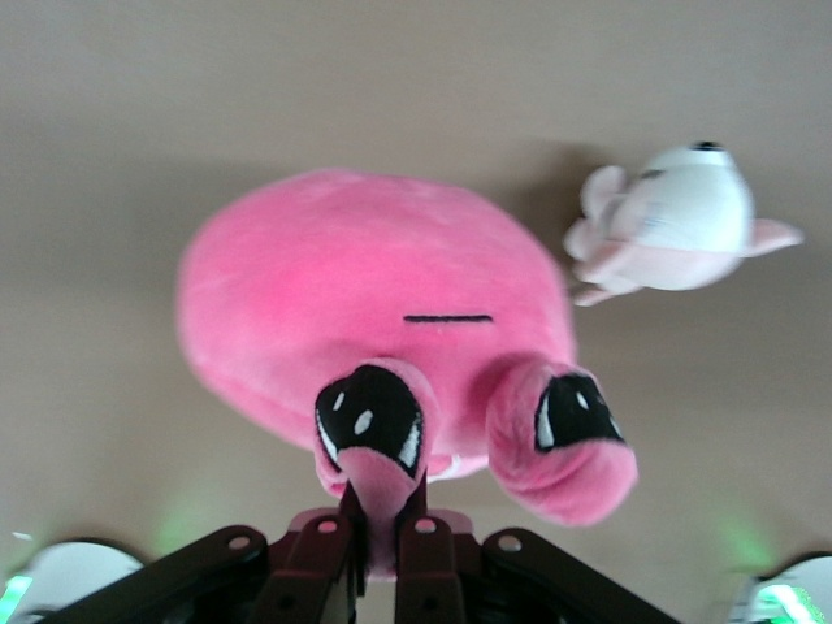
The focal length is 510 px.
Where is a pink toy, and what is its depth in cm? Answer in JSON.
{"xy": [380, 317], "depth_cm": 18.2}
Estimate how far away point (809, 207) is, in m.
0.52
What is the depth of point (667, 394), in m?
0.61
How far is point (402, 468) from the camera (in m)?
0.14
